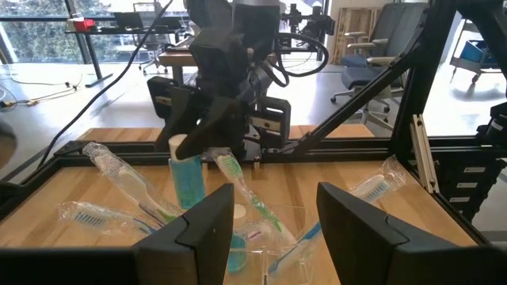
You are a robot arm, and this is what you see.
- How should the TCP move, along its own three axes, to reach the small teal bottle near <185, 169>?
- 80 mm to the left, 54 mm down and 135 mm forward.
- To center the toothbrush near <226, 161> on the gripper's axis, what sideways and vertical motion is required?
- 38 mm to the left and 43 mm down.
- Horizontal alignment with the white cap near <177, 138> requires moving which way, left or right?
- Left.
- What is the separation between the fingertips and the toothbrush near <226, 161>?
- Around 142 mm.
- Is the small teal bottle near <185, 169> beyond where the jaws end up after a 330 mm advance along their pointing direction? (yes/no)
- No.
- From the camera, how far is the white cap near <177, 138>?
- Around 257 mm.
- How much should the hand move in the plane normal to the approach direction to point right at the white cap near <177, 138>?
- 89 mm to the left and 27 mm down.
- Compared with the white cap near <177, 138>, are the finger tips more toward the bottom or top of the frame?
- Bottom.
